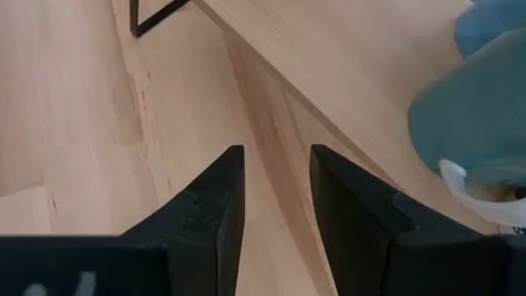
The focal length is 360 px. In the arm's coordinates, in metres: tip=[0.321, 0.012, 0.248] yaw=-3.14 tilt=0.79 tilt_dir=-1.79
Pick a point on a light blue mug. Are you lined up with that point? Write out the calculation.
Light blue mug: at (510, 117)
Going straight down, the gripper lands at: (197, 221)
Offset right in the picture ≈ 0.143 m
Offset up in the picture ≈ 0.040 m
Picture right, in the arm's axes = (cos(yaw), sin(yaw)) = (cos(-3.14), sin(-3.14)) = (-1.000, -0.002)
Picture up, in the arm's axes = (-sin(yaw), cos(yaw)) = (0.002, -1.000)
Move = offset right * picture right + offset up * picture up = 0.143 * (-1.000, -0.002) + 0.040 * (0.002, -1.000) = (-0.143, -0.040) m
New position = tip + move = (0.321, 0.012) + (-0.143, -0.040) = (0.178, -0.028) m
Distance to move = sqrt((-0.143)^2 + (-0.040)^2) = 0.148 m
Lined up (within 0.02 m)? 0.148 >= 0.02, so no
